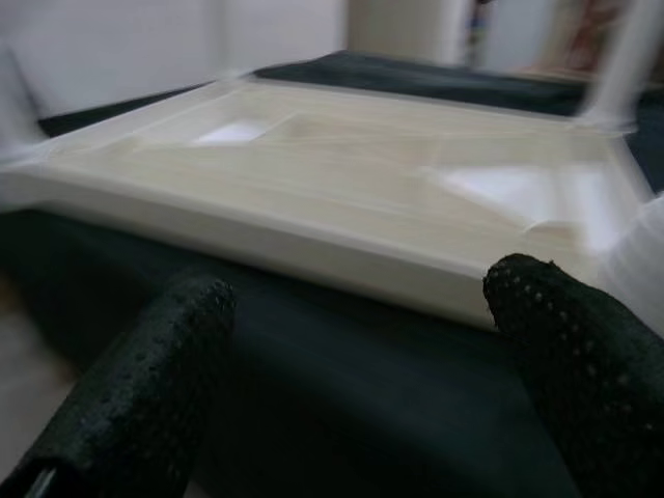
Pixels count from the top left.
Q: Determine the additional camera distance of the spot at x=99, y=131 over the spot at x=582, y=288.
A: About 291 mm.
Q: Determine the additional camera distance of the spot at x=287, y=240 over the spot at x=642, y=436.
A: About 174 mm.
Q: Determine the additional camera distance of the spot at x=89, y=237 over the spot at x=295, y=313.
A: About 59 mm.
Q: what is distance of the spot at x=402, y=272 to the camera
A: About 212 mm.
